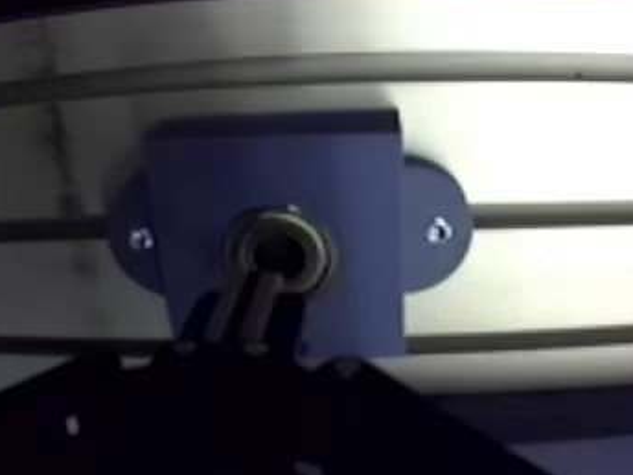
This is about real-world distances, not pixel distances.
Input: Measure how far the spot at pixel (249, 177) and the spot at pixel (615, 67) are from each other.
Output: 12.0 cm
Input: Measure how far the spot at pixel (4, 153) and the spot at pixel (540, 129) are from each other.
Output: 18.0 cm
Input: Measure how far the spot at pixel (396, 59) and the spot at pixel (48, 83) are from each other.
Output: 11.6 cm
